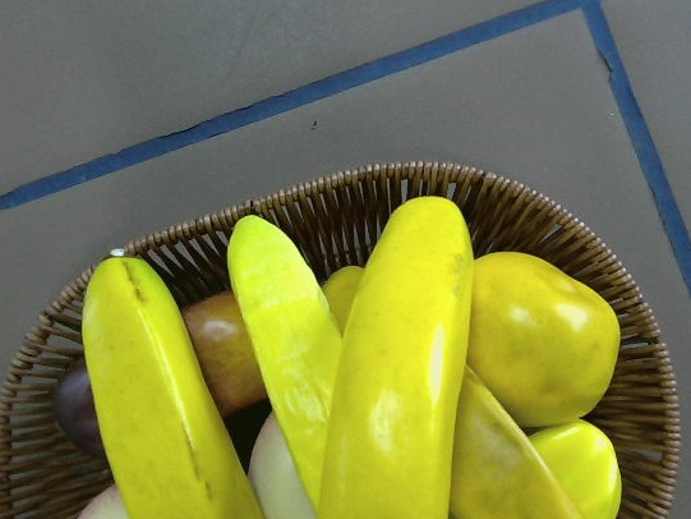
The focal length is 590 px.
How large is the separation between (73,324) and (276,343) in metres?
0.117

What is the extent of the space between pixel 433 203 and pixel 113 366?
5.54 inches

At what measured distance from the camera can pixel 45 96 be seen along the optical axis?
1.059 ft

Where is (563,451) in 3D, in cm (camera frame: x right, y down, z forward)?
(8.9, 7.8, 24.2)

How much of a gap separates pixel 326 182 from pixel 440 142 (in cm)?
7.8

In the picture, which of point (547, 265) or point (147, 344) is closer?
point (147, 344)

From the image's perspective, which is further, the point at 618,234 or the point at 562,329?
the point at 618,234

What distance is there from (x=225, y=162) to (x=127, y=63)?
0.078m

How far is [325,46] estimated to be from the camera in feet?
1.037

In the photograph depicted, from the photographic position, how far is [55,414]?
26.5cm

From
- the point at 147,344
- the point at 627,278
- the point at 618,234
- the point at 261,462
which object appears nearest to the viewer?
the point at 147,344

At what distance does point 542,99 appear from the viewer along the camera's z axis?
30.9 cm

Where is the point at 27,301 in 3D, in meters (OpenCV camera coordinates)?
(-0.172, 0.022, 0.319)

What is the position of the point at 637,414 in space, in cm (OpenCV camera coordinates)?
(13.3, 7.0, 26.9)

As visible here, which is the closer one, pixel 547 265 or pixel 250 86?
pixel 547 265

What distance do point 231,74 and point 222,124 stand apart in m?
0.028

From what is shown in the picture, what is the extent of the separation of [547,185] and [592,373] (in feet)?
0.377

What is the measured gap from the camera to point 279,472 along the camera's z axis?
0.234 metres

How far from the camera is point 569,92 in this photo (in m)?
0.309

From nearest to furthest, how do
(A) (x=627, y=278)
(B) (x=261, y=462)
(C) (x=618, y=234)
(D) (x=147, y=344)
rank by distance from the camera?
(D) (x=147, y=344) < (B) (x=261, y=462) < (A) (x=627, y=278) < (C) (x=618, y=234)

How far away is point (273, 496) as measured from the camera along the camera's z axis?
9.07 inches

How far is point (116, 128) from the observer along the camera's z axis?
320 mm

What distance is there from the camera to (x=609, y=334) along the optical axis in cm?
23.5
